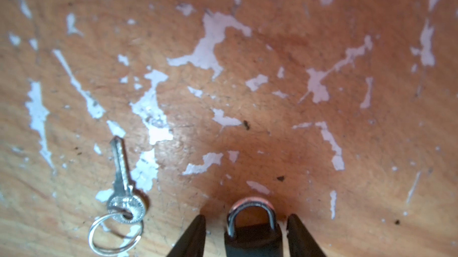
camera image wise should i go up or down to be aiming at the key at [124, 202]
up
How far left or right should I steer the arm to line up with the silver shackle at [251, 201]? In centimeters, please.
0.5 centimeters to the right
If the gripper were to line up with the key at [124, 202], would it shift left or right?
left
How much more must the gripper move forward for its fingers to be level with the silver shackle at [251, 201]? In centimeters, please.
0.5 centimeters
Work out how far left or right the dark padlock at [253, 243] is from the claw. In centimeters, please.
0.5 centimeters to the right
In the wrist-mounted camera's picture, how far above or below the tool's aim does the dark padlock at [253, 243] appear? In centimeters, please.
0.3 centimeters down
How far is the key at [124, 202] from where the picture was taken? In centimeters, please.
8.7 centimeters
